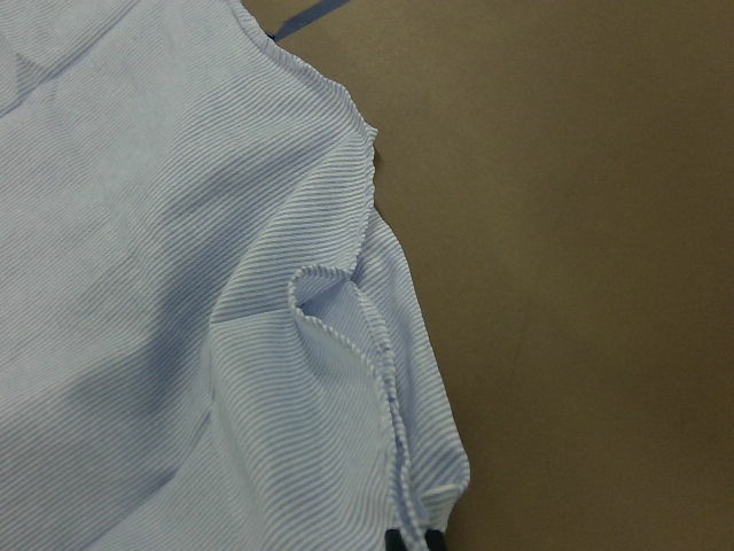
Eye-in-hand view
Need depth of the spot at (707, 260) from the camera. approximately 25.1 cm
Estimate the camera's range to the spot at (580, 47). approximately 28.9 cm
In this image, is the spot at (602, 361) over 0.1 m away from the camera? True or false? true
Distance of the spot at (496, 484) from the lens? approximately 24.0 cm
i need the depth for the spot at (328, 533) approximately 18.5 cm
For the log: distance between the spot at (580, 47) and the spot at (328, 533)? approximately 27.1 cm
